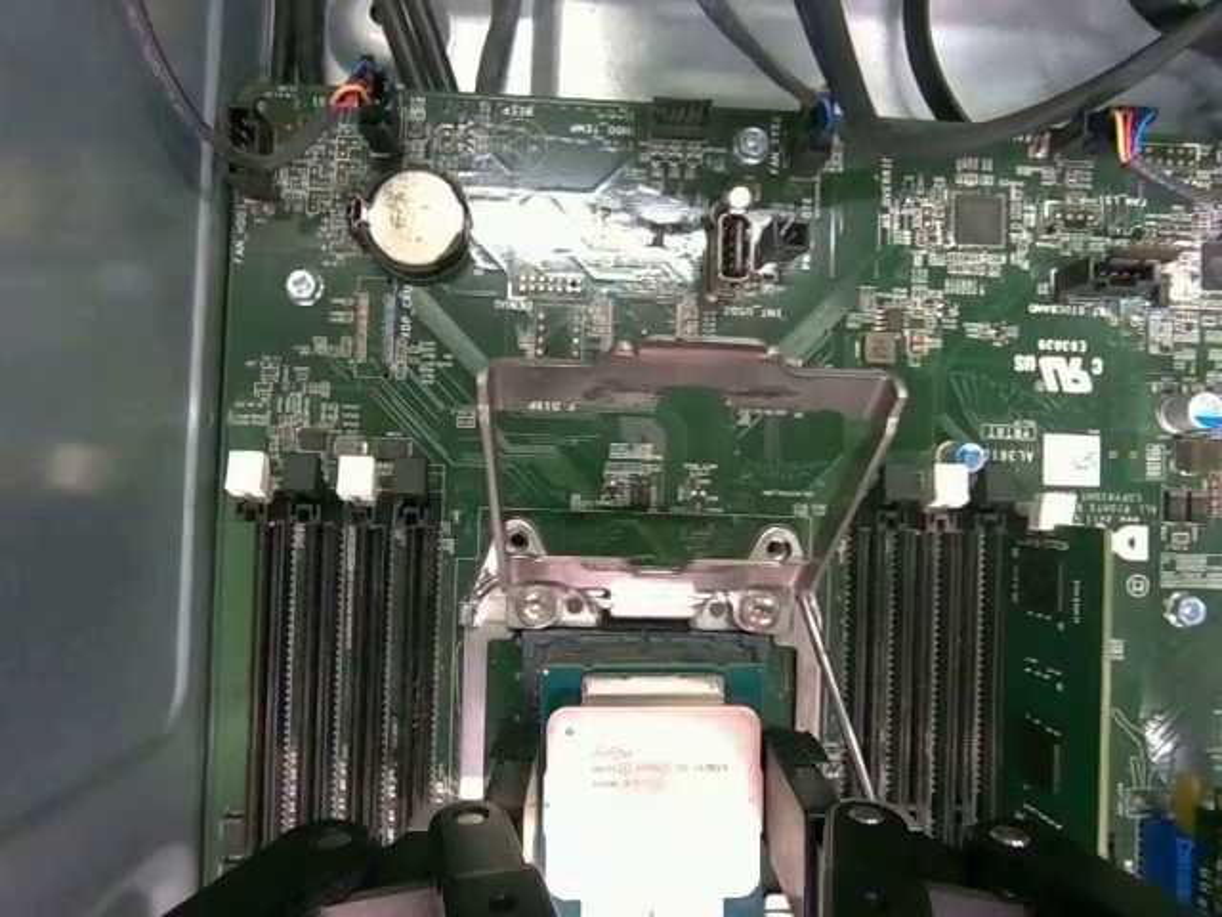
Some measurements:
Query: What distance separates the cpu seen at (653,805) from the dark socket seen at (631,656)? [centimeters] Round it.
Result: 3 centimeters
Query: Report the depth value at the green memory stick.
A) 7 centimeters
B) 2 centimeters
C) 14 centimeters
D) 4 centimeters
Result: C
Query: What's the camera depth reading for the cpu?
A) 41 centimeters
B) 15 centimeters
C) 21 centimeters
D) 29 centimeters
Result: B
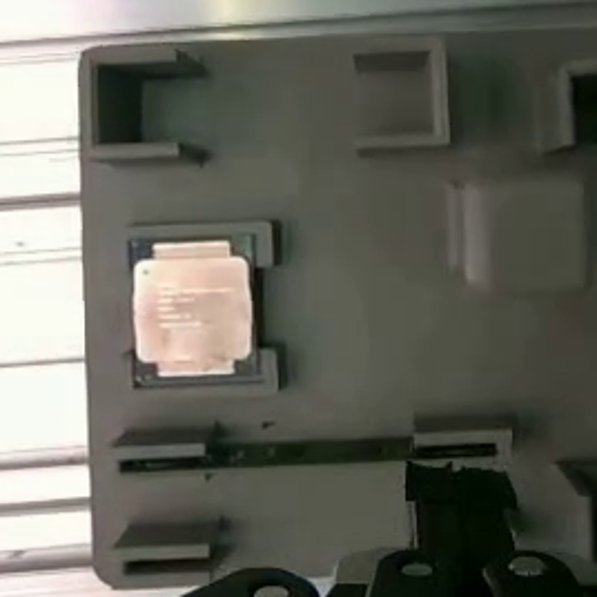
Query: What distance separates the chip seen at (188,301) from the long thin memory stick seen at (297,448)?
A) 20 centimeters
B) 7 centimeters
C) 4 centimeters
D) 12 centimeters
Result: B
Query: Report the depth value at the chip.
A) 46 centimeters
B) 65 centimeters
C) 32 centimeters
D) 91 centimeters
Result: C
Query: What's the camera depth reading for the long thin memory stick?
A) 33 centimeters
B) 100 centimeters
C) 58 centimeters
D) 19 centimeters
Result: A
